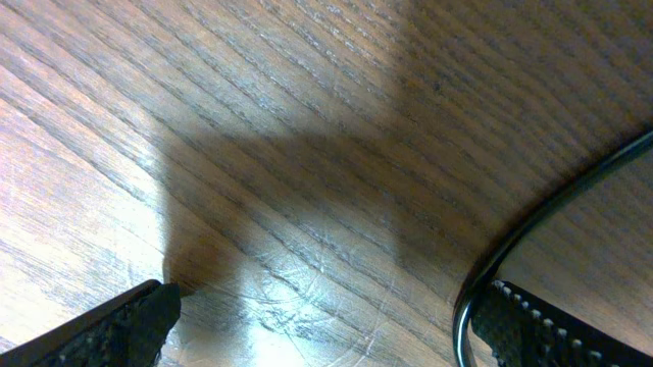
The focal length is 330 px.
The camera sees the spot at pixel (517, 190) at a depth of 9 cm.
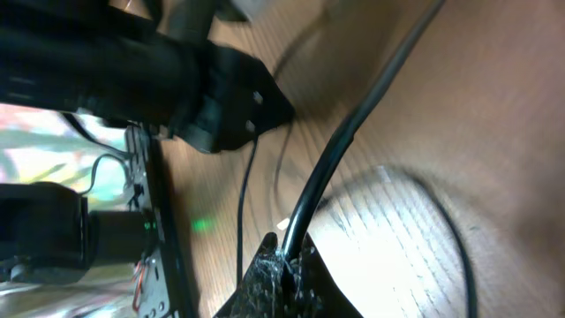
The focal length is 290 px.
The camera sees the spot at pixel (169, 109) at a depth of 17 cm.
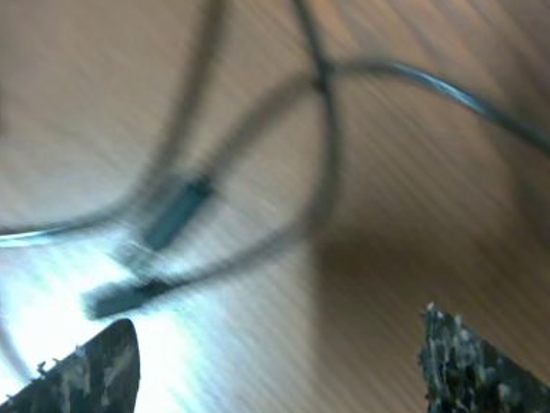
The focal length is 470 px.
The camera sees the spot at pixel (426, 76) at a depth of 18 cm.
